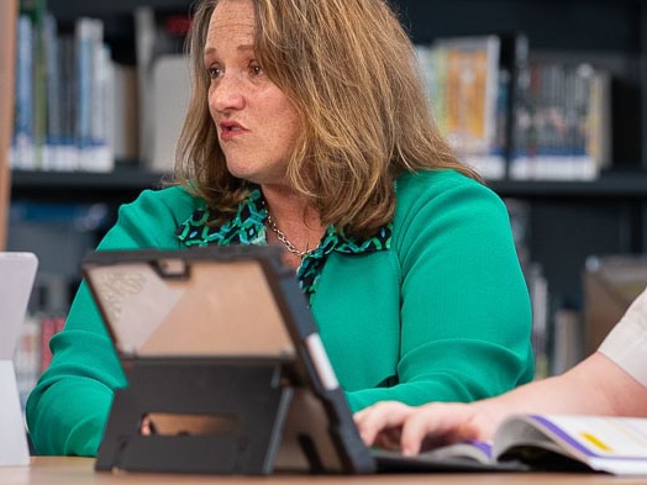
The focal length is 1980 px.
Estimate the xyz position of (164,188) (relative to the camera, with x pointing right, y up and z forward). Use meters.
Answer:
(-0.19, 0.07, 2.37)

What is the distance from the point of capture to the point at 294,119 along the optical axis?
87.4 inches

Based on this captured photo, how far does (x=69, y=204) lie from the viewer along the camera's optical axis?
15.2 ft

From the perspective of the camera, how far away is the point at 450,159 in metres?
2.28

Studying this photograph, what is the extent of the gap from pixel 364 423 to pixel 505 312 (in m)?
0.45

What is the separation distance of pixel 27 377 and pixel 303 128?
2.21 metres

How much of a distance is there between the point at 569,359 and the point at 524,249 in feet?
1.02

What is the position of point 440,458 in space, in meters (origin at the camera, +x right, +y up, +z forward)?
(0.09, -0.17, 1.54)

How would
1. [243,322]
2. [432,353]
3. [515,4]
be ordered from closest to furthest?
[243,322]
[432,353]
[515,4]

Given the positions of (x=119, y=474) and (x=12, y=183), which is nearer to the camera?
(x=119, y=474)

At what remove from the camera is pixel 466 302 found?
2.05 metres

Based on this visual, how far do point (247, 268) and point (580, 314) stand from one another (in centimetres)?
375

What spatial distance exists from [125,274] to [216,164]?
0.78 metres

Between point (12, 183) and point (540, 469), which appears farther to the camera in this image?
point (12, 183)

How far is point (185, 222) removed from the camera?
231cm

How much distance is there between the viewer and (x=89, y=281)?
1.59m

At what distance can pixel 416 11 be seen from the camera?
5053 mm

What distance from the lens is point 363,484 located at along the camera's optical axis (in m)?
1.38

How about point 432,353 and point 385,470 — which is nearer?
point 385,470

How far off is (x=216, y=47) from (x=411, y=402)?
560 millimetres

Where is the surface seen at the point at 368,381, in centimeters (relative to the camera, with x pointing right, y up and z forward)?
(5, -15, 213)

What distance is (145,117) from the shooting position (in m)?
4.47

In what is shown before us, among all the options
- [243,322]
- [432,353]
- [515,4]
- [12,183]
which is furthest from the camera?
[515,4]
